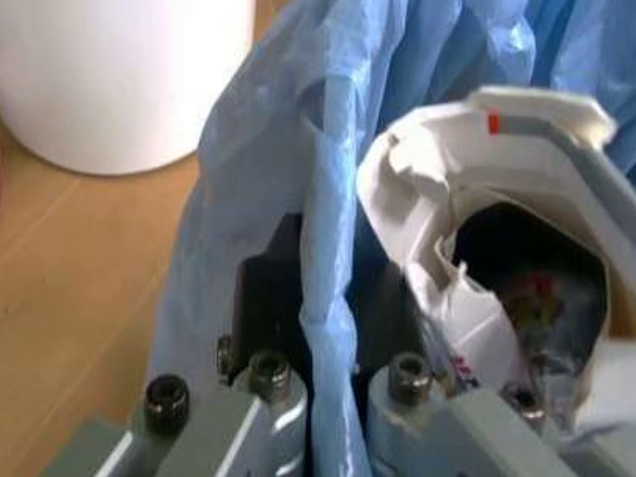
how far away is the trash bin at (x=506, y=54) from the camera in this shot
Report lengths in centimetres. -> 16.8 centimetres
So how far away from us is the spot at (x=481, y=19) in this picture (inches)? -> 6.4 inches
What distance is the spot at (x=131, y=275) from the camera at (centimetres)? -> 53.4 centimetres
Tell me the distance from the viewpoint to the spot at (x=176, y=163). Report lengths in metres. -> 0.609 metres
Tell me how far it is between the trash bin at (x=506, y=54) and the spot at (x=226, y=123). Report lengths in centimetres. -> 9.2 centimetres
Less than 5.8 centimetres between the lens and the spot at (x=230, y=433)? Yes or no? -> No
